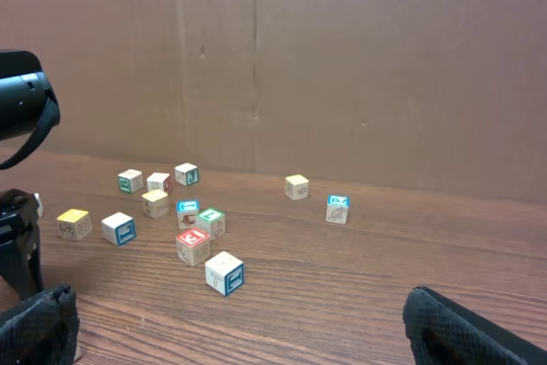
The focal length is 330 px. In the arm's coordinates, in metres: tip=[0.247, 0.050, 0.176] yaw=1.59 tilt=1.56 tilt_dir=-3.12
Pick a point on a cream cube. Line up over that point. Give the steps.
Cream cube: at (225, 268)
Spot straight below the gripper: below the picture
Error right in the picture: about -0.027 m
Error up in the picture: about 0.207 m
Picture right, in the arm's axes = (cos(yaw), sin(yaw)) = (cos(1.59), sin(1.59)) = (-0.019, 1.000)
Picture up, in the arm's axes = (-sin(yaw), cos(yaw)) = (-1.000, -0.019)
Move = error right * picture right + error up * picture up = -0.027 * (-0.019, 1.000) + 0.207 * (-1.000, -0.019) = (-0.206, -0.031) m
New position = tip + move = (0.247, 0.050) + (-0.206, -0.031) = (0.041, 0.019) m
Length of the move = sqrt((-0.206)^2 + (-0.031)^2) = 0.208 m
Lined up before the move (within 0.02 m)? 0.208 >= 0.02, so no
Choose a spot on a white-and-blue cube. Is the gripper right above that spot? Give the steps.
White-and-blue cube: at (120, 227)
Spot straight below the gripper: below the picture
Error right in the picture: about -0.172 m
Error up in the picture: about 0.291 m
Picture right, in the arm's axes = (cos(yaw), sin(yaw)) = (cos(1.59), sin(1.59)) = (-0.019, 1.000)
Picture up, in the arm's axes = (-sin(yaw), cos(yaw)) = (-1.000, -0.019)
Move = error right * picture right + error up * picture up = -0.172 * (-0.019, 1.000) + 0.291 * (-1.000, -0.019) = (-0.288, -0.178) m
New position = tip + move = (0.247, 0.050) + (-0.288, -0.178) = (-0.041, -0.128) m
Length of the move = sqrt((-0.288)^2 + (-0.178)^2) = 0.339 m
Lined up (within 0.02 m)? 0.339 >= 0.02, so no
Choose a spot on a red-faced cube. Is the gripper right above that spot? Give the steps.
Red-faced cube: at (193, 242)
Spot straight below the gripper: below the picture
Error right in the picture: about -0.068 m
Error up in the picture: about 0.253 m
Picture right, in the arm's axes = (cos(yaw), sin(yaw)) = (cos(1.59), sin(1.59)) = (-0.019, 1.000)
Picture up, in the arm's axes = (-sin(yaw), cos(yaw)) = (-1.000, -0.019)
Move = error right * picture right + error up * picture up = -0.068 * (-0.019, 1.000) + 0.253 * (-1.000, -0.019) = (-0.252, -0.073) m
New position = tip + move = (0.247, 0.050) + (-0.252, -0.073) = (-0.005, -0.023) m
Length of the move = sqrt((-0.252)^2 + (-0.073)^2) = 0.262 m
Lined up (within 0.02 m)? 0.262 >= 0.02, so no
